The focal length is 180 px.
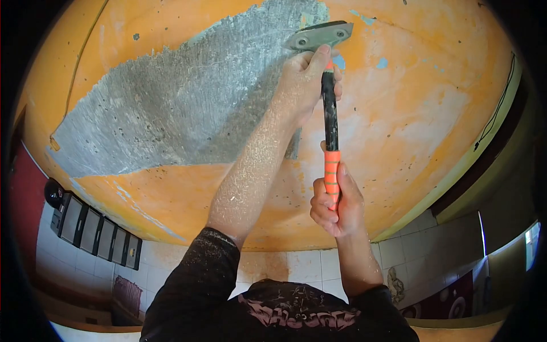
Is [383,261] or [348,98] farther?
[383,261]

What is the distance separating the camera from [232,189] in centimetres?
27.1

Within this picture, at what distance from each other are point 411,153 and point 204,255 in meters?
0.627

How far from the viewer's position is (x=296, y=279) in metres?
1.332

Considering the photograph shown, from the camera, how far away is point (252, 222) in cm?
30.8

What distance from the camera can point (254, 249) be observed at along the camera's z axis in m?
1.440

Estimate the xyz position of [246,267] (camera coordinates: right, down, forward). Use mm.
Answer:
(-279, 811, 1415)

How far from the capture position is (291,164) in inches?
19.44

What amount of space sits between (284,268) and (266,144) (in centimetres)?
144.4

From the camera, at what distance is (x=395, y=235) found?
1.446m

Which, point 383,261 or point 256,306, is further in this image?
point 383,261

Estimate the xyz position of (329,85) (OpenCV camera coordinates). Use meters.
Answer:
(0.072, -0.129, 0.214)

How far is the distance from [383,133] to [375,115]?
2.85 inches

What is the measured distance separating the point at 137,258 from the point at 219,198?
2087 mm

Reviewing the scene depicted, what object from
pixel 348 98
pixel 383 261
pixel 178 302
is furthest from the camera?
pixel 383 261

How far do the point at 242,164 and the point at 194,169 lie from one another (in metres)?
0.321

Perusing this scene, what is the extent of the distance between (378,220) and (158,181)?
46.19 inches

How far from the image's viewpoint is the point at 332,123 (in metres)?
0.229

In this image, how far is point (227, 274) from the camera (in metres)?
0.245

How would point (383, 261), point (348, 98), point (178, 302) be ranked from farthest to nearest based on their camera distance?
point (383, 261)
point (348, 98)
point (178, 302)

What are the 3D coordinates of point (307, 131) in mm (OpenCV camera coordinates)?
(69, -106, 394)

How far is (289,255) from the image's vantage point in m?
1.484

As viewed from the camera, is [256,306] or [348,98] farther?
[348,98]
